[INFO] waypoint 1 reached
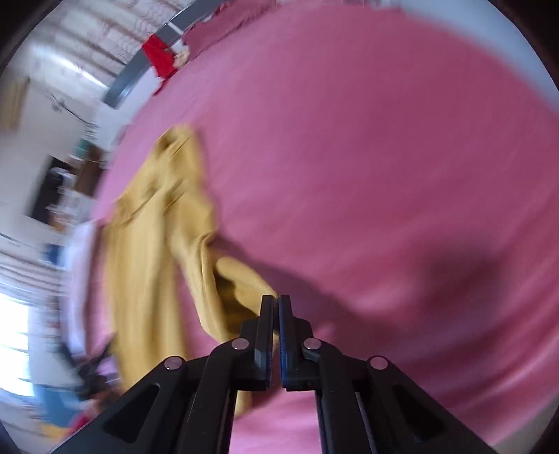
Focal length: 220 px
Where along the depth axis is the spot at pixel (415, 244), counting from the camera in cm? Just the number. 13.5
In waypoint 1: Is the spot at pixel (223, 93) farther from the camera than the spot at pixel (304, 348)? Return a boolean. true
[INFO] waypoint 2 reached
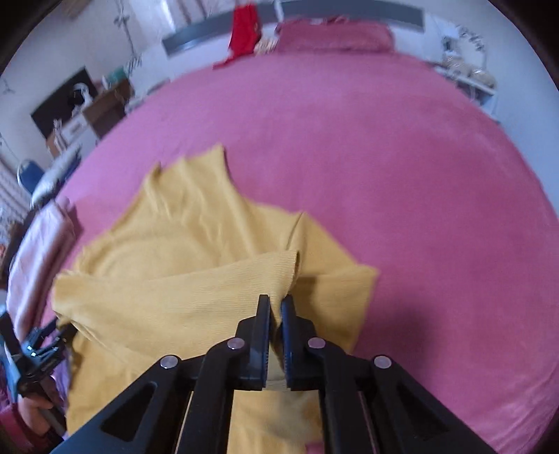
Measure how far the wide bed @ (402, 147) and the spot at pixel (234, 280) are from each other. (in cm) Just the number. 25.4
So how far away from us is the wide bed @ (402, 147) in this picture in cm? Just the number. 22.2
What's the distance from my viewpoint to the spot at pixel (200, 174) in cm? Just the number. 25.9
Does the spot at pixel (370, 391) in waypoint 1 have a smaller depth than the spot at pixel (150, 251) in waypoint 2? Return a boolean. true
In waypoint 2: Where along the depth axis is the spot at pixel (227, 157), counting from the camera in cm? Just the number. 27.7
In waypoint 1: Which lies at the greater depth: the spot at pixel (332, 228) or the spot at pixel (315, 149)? spot at pixel (315, 149)
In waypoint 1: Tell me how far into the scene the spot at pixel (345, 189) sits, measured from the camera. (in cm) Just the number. 17.5
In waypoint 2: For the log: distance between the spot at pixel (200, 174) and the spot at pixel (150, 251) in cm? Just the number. 11.8
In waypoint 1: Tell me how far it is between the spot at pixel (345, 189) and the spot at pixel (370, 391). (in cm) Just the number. 15.6
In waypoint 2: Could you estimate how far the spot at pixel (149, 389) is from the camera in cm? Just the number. 5.2
